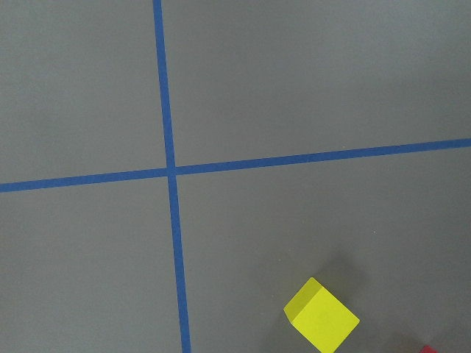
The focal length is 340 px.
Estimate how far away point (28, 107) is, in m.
0.405
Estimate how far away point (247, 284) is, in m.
0.393
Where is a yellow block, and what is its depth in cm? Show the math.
Location: (314, 312)
Endpoints: (303, 335), (336, 299)
Size in the image = sqrt((336 - 303)^2 + (335 - 299)^2) = 49 px
Physical size ≈ 4.9 cm
Depth = focal length * physical size / size in the image = 340 * 4.9 / 49 = 34.0 cm
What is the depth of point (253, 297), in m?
0.392
